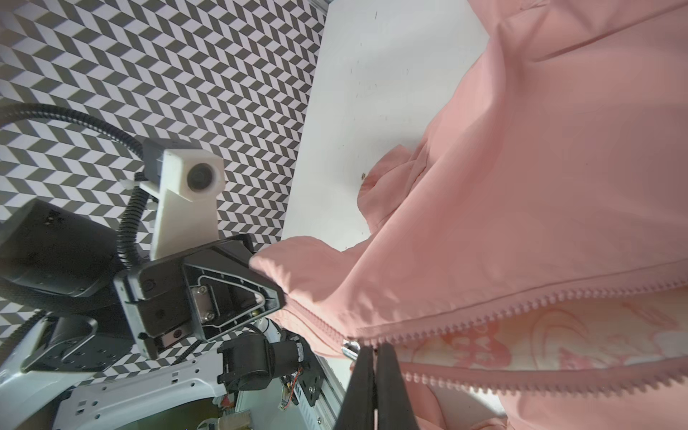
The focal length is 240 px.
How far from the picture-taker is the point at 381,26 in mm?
469

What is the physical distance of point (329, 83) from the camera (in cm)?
60.4

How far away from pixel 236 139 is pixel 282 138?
119mm

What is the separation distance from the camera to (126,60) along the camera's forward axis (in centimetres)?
46.9

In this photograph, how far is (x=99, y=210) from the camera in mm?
501

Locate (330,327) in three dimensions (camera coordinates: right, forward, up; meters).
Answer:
(-0.016, 0.124, -0.051)

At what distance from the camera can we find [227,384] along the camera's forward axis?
0.374 m

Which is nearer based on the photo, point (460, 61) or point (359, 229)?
point (460, 61)

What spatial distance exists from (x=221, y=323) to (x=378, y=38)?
519 mm

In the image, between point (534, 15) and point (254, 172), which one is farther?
point (254, 172)

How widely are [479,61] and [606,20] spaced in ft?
0.300

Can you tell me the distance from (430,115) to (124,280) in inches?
14.17

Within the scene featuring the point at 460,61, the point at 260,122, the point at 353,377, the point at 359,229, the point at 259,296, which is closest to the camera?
the point at 353,377

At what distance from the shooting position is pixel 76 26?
0.425 m

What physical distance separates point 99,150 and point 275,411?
0.645m

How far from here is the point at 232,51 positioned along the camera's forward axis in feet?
1.841

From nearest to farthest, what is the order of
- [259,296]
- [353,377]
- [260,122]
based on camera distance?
[353,377] < [259,296] < [260,122]

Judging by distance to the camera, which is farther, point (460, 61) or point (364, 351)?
point (460, 61)

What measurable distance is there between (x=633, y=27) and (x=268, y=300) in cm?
33.7

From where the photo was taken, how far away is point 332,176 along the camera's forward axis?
529 millimetres

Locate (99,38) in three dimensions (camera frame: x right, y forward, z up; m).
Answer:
(-0.484, 0.444, 0.319)

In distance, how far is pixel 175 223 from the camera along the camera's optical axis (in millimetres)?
190

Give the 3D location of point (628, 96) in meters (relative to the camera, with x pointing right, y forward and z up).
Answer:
(0.188, 0.170, 0.085)
